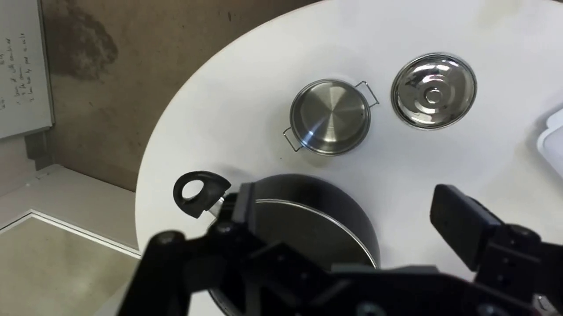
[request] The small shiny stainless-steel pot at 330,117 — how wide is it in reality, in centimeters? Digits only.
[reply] 10.6
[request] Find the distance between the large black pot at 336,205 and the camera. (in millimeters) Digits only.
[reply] 413
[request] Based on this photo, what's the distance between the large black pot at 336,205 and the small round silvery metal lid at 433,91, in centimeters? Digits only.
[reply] 18.4
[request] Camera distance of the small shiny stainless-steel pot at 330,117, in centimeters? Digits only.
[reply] 43.8
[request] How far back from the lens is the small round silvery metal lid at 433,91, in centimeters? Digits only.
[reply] 39.6
